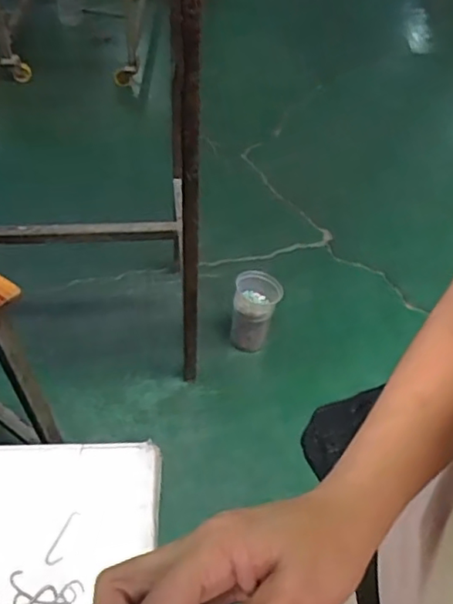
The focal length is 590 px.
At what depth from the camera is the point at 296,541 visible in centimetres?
24.1

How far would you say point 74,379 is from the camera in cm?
140.1

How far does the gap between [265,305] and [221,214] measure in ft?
1.713

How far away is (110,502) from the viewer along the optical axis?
1.502ft

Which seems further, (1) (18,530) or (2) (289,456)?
(2) (289,456)

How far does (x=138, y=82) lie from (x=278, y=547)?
2327mm

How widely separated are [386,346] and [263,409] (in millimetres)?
410

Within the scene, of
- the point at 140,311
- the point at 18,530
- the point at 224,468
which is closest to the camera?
the point at 18,530

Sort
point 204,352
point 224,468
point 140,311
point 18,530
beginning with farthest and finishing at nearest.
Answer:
point 140,311 > point 204,352 > point 224,468 > point 18,530

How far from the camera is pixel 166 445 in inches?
50.60

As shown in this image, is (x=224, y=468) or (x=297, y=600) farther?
(x=224, y=468)

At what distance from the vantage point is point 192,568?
9.23 inches

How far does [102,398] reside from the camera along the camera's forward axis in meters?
1.392

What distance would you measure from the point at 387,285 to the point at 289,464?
0.684 m

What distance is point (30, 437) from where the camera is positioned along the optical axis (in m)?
1.245

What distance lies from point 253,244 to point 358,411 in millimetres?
1445

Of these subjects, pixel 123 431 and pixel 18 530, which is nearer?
pixel 18 530

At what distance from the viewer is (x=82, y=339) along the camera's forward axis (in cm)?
151.0

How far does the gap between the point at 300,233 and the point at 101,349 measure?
0.822 metres

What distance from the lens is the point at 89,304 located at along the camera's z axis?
5.325ft

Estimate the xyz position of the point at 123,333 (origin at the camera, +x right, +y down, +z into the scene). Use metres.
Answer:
(-0.270, 0.084, 1.573)

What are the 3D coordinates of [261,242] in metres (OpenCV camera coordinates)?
(0.111, -0.189, 1.882)

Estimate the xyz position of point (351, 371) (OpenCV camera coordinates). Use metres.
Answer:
(0.330, 0.183, 1.543)
